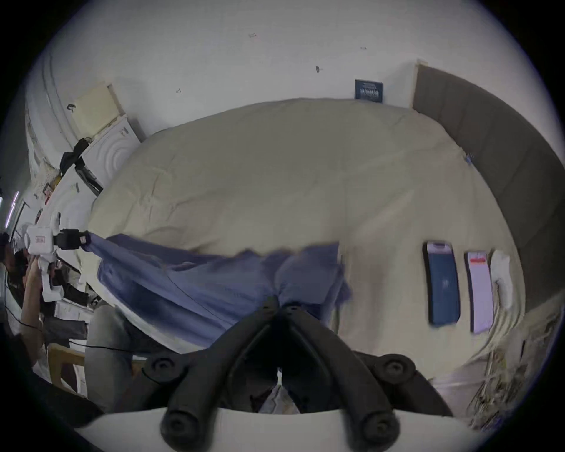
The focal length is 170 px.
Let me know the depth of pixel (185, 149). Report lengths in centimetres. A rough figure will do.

58

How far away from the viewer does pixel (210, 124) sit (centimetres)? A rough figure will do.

74

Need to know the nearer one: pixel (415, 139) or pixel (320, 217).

pixel (320, 217)

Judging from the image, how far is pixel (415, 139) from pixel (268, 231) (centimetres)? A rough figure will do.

55

